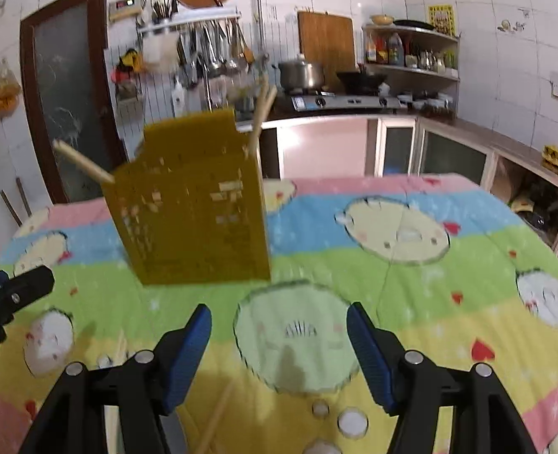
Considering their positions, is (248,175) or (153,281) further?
(153,281)

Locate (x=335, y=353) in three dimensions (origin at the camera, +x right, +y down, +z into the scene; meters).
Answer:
(0.045, 0.099, 0.183)

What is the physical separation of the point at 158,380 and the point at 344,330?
168 mm

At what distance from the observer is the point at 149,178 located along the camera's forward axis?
0.652ft

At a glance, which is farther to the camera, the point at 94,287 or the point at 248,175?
the point at 94,287

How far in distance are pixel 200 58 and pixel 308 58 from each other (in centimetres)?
70.1

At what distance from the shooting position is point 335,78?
141.8 centimetres

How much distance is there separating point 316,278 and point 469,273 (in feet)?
0.573

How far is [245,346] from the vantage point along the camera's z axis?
193 millimetres

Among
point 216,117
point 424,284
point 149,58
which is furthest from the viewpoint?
point 149,58

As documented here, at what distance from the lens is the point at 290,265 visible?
10.78 inches

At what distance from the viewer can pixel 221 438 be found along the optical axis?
129 millimetres

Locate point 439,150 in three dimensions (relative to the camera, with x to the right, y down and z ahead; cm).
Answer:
(93.0, -45.2, 124.3)

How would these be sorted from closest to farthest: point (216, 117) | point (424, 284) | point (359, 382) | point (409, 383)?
point (409, 383) → point (359, 382) → point (424, 284) → point (216, 117)

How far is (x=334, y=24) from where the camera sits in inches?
53.58

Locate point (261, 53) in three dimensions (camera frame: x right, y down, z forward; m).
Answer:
(-0.106, -1.050, 1.300)

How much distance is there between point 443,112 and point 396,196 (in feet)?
5.271

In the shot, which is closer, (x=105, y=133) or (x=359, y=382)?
(x=359, y=382)

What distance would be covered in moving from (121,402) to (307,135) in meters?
1.255

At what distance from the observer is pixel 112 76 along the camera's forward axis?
1069mm

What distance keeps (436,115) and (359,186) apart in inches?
58.84

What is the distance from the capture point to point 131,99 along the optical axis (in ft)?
3.492

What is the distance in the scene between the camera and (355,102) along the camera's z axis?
120.3 cm
